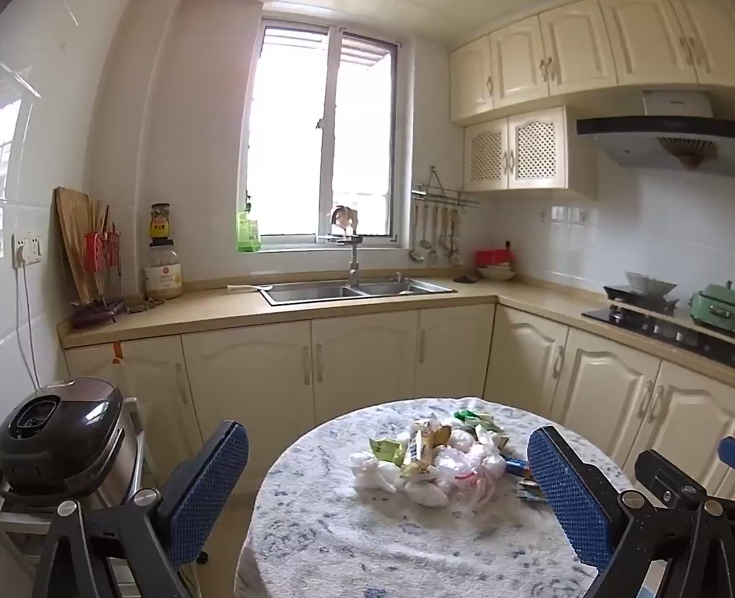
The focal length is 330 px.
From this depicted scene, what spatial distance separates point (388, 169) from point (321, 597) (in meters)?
1.93

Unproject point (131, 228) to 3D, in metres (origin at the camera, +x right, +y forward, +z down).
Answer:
(-0.908, 1.040, -0.291)

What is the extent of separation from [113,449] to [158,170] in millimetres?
1199

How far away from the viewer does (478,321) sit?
4.630 ft

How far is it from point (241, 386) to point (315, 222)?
38.93 inches

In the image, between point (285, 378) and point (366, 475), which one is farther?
point (285, 378)

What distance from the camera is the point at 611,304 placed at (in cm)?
120.0

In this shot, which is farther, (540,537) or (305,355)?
(305,355)

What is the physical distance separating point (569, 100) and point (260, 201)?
157.0 centimetres

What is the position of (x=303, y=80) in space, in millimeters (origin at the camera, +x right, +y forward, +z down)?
(-357, 1513, -1186)

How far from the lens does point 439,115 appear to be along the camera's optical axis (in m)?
1.77

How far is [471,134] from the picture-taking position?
181.6cm

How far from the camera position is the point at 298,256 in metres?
1.58

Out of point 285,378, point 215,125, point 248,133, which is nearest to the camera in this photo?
point 285,378

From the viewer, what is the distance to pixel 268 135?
1508 millimetres

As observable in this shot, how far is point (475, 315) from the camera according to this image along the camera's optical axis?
4.586 ft

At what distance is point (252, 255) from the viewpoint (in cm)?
147.3

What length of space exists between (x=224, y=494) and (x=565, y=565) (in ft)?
1.29

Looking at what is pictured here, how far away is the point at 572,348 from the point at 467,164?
1.30m

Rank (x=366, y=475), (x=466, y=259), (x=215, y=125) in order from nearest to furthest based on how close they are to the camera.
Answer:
(x=366, y=475), (x=215, y=125), (x=466, y=259)

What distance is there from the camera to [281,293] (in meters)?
1.31

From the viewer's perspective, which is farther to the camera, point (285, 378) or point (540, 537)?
point (285, 378)

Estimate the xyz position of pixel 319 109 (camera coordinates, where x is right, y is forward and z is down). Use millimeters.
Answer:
(-269, 1587, -1021)
